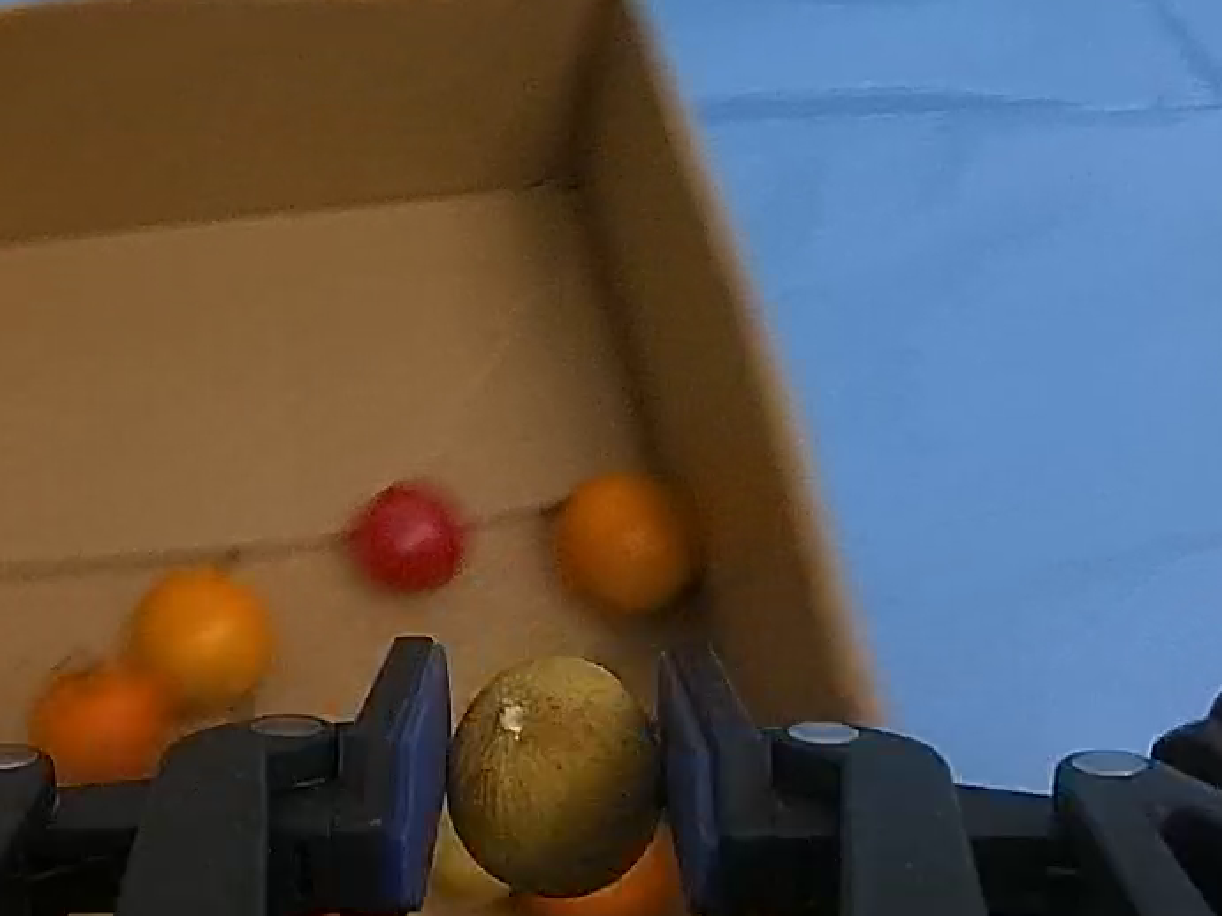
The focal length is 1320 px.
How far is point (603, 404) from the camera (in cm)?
41.4
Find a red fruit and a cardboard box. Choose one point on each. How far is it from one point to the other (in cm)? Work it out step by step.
Red fruit: pixel (402, 540), depth ≈ 36.2 cm
Cardboard box: pixel (39, 308), depth ≈ 42.6 cm
Offset in the image plane ≈ 15.0 cm
Depth offset = 42.6 − 36.2 = 6.4 cm
Distance = √(offset in the image plane² + depth offset²) = √(15.0² + 6.4²) = 16.3 cm
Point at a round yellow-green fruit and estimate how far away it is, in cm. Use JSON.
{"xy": [550, 763], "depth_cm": 12.7}
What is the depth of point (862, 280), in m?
0.483
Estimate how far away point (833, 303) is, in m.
0.477
